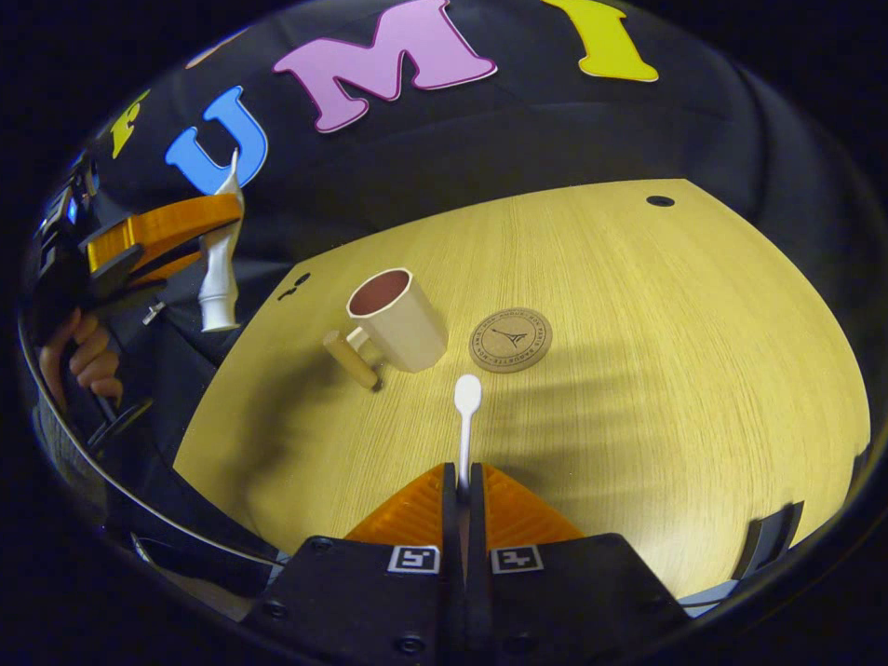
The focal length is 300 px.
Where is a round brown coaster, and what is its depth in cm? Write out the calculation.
Position in the image: (513, 333)
Endpoints: (470, 339), (551, 339)
Apparent size = 551 - 470 = 81 px
Physical size ≈ 9.1 cm
Distance = focal length · physical size / apparent size = 300 · 9.1 / 81 = 33.7 cm
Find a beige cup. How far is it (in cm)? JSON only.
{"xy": [389, 308], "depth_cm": 26.9}
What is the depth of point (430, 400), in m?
0.304
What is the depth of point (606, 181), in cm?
50.9
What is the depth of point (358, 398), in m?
0.348
